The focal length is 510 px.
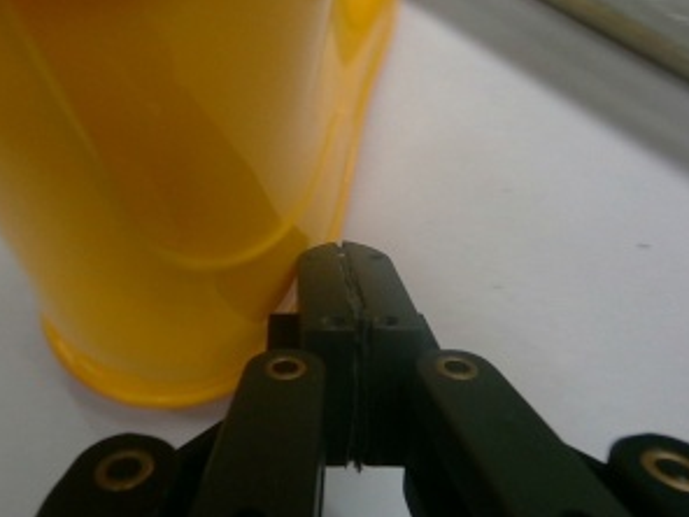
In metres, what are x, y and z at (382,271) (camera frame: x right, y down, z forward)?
(0.007, 0.002, 0.097)

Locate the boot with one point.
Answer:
(180, 152)

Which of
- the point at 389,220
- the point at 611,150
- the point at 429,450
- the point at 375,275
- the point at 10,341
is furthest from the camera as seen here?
the point at 611,150

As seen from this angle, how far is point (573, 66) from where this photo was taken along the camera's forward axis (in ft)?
0.634

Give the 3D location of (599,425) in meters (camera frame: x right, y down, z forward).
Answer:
(0.061, 0.040, 0.127)

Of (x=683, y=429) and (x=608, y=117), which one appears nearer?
(x=683, y=429)

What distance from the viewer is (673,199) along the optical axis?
6.54 inches

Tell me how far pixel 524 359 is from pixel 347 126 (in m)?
0.085

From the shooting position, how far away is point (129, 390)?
0.102 meters

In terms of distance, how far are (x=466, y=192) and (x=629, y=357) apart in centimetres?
6.2

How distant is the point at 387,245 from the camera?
14.5 centimetres

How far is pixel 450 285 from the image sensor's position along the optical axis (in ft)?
0.463

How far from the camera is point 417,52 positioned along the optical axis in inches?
7.43

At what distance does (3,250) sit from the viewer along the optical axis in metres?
0.129

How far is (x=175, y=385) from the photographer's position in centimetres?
9.7

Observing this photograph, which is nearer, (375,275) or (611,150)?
(375,275)

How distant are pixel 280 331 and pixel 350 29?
130 mm
